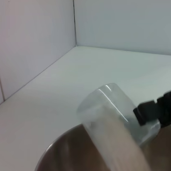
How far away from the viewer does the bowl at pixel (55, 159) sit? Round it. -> 33 centimeters.
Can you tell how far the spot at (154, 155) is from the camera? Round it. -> 37 centimeters.
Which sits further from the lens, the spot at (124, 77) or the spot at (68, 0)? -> The spot at (68, 0).
